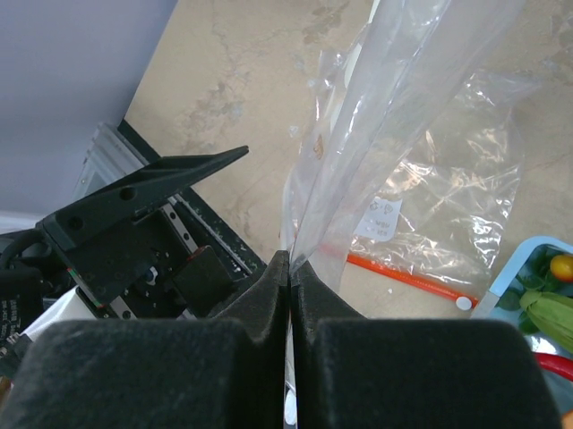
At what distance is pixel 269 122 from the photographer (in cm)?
51.7

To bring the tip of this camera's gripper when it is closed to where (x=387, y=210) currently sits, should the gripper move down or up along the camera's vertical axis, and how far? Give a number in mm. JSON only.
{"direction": "up", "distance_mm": 27}

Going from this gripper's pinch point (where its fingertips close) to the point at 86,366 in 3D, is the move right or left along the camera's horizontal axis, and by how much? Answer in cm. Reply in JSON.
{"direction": "left", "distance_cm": 1.8}

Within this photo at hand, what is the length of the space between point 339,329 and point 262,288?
66mm

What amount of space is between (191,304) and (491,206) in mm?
325

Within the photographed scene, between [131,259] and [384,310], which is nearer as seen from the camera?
[131,259]

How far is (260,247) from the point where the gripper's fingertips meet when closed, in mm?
381

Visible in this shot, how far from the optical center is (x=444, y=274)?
40.1 cm

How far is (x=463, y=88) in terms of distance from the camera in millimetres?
391

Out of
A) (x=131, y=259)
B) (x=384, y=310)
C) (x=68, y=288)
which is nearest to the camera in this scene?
(x=131, y=259)

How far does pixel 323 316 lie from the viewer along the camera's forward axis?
0.258ft

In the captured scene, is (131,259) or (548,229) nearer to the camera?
(131,259)

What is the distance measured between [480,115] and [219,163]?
30.8 centimetres

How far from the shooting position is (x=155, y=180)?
21.9cm

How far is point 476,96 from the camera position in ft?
1.263

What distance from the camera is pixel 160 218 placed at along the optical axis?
26.9cm

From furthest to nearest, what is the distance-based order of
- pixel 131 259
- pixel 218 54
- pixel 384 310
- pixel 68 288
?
pixel 218 54, pixel 384 310, pixel 68 288, pixel 131 259

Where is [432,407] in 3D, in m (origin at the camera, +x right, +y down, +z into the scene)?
(0.012, 0.016, 0.029)

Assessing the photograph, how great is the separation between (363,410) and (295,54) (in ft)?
1.731

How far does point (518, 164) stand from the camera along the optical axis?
36.7cm

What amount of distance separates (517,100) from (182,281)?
1.242ft

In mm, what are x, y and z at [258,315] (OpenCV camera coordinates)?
(-8, 22, 79)

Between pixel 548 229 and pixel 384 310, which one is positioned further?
pixel 384 310

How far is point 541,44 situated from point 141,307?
0.448 metres

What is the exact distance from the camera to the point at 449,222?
39.9cm

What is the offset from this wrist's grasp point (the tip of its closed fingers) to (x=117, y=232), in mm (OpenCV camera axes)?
(-112, -7, 76)

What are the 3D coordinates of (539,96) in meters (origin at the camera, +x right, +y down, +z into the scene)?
(0.255, -0.127, 0.358)
